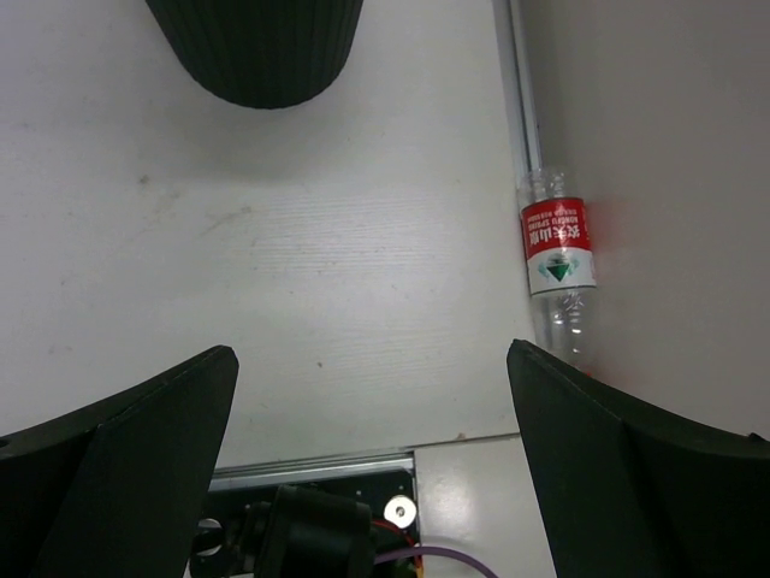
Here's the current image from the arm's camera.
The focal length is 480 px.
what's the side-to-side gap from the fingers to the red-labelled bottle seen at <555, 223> Probably 0.170 meters right.
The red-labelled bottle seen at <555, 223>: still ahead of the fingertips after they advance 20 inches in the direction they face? No
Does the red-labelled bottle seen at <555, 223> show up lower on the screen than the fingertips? No.
